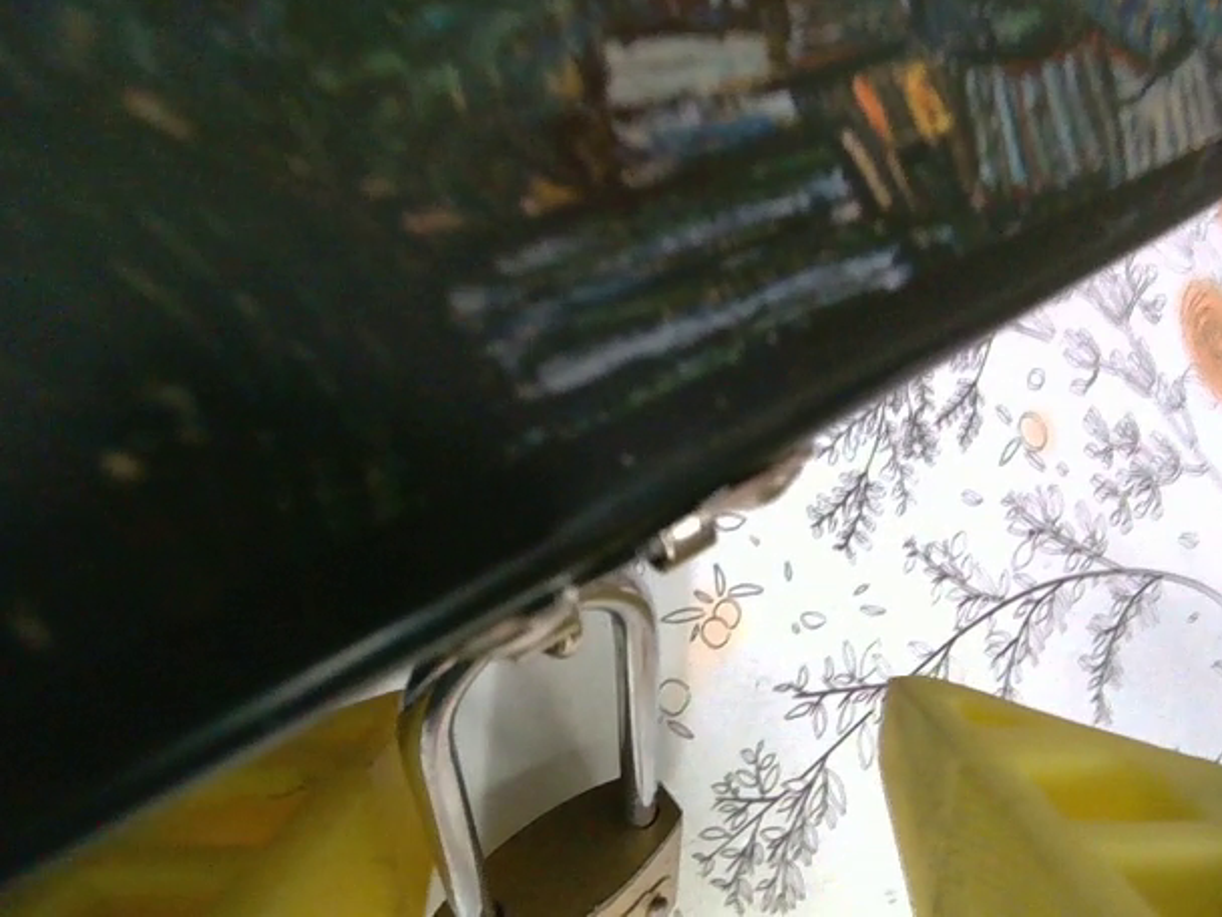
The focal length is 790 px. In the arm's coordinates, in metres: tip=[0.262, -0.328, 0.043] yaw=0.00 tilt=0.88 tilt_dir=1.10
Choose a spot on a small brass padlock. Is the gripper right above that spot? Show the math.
Small brass padlock: pixel (599, 855)
Where the gripper would land: (579, 715)
Gap right in the picture ≈ -0.007 m (measured parallel to the ground, though from here the point appears right of the landing spot)
Gap up in the picture ≈ -0.015 m
Picture right, in the arm's axes = (cos(yaw), sin(yaw)) = (cos(0.00), sin(0.00)) = (1.000, 0.000)
Picture up, in the arm's axes = (-sin(yaw), cos(yaw)) = (0.000, 1.000)
Move = gap right · picture right + gap up · picture up = -0.007 · (1.000, 0.000) + (-0.015) · (0.000, 1.000) = (-0.007, -0.015) m
Target = tip + move = (0.262, -0.328) + (-0.007, -0.015) = (0.255, -0.343) m
Distance to move = √((-0.007)² + (-0.015)²) = 0.017 m
Lined up (within 0.02 m)? 0.017 < 0.02, so yes
